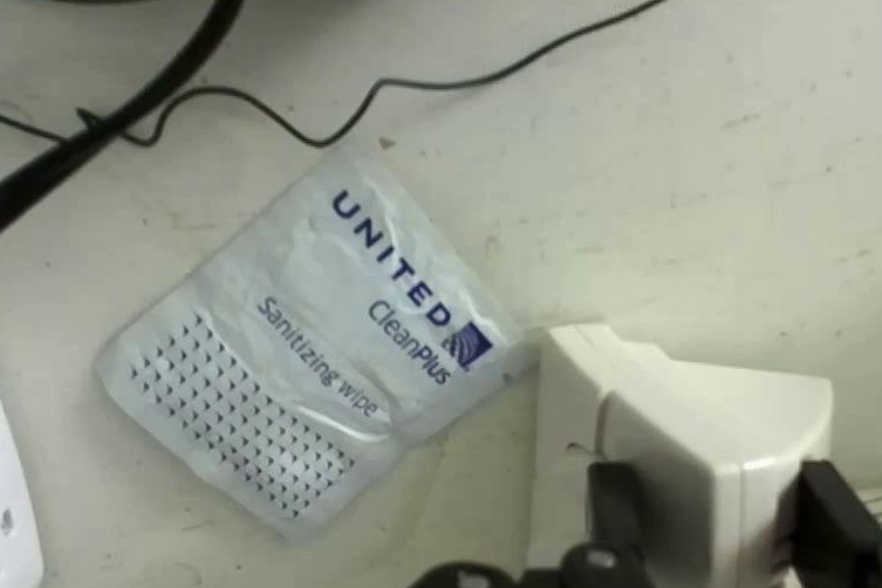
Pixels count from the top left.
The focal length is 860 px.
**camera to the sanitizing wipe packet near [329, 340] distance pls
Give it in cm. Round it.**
About 19 cm

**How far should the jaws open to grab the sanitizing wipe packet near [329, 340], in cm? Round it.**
About 8 cm

